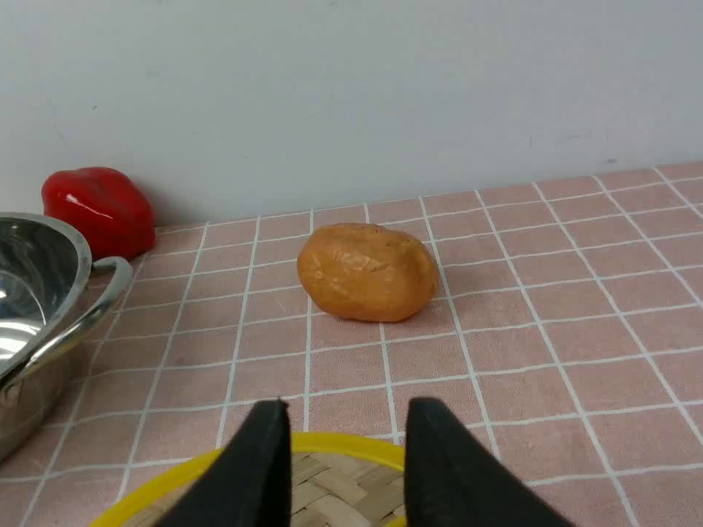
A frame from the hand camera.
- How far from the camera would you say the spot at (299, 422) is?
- 13.7 in
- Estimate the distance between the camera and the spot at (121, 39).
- 19.1 in
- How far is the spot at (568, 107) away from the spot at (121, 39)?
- 13.2 in
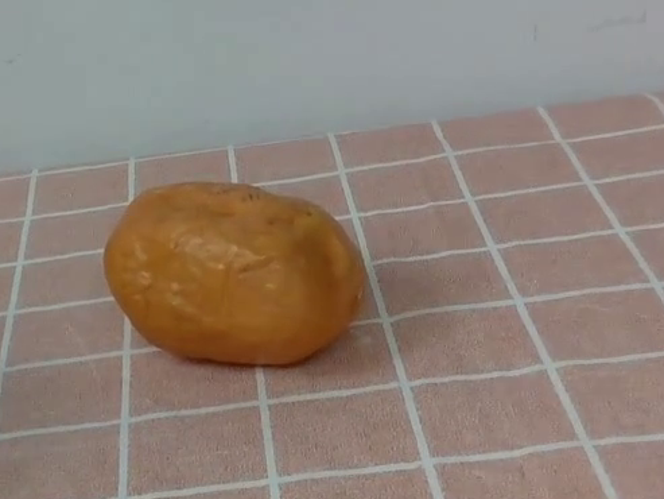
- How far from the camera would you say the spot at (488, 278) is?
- 17.1 in
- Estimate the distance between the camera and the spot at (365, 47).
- 21.1 in
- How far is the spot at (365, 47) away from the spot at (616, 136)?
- 4.3 in
